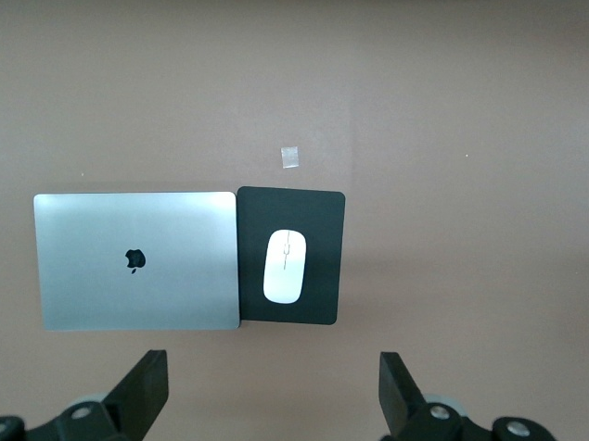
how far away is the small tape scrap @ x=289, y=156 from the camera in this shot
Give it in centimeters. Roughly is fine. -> The small tape scrap @ x=289, y=156 sits about 53 centimeters away.
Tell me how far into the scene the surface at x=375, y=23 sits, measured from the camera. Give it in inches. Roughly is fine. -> Somewhere near 20 inches.
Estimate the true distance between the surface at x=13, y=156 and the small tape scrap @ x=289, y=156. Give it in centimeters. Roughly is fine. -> Roughly 41 centimeters.
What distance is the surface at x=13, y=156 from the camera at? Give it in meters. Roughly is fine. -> About 0.53 meters from the camera.
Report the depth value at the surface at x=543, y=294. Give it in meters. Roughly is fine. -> The surface at x=543, y=294 sits about 0.55 meters away.
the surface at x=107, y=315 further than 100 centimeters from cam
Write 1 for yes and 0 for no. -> 0
